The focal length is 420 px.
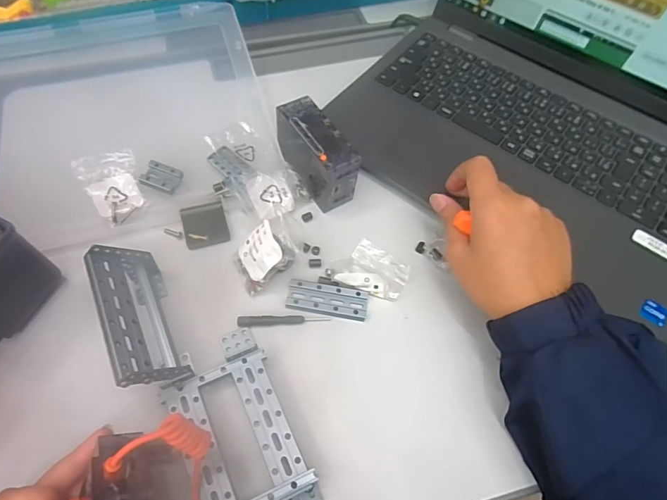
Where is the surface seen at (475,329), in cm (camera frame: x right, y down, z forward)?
(10.9, 6.3, 33.4)

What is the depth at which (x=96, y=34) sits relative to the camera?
446 millimetres

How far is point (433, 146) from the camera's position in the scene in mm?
416

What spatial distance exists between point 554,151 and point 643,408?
0.824 feet

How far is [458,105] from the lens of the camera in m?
0.448

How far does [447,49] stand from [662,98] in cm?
21.3

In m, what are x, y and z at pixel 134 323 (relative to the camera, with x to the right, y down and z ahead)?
(-0.136, 0.050, 0.273)

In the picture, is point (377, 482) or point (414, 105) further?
point (414, 105)

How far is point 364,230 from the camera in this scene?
38.0 centimetres

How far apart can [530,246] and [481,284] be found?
3.9 centimetres

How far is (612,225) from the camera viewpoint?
1.266 ft

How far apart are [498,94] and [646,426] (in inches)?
13.09

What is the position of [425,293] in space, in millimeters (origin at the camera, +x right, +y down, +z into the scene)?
(74, 36, 349)

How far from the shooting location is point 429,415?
31.1 cm

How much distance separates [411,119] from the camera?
43.3 centimetres

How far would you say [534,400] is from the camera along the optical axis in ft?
0.883

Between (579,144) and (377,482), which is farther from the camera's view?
(579,144)

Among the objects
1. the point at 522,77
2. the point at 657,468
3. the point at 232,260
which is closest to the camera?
the point at 657,468

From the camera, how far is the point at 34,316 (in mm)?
307

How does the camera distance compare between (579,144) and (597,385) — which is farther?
(579,144)

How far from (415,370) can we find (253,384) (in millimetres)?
124

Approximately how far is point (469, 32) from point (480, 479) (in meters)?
0.463

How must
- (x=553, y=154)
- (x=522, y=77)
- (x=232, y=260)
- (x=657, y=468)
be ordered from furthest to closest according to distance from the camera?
(x=522, y=77) > (x=553, y=154) > (x=232, y=260) > (x=657, y=468)
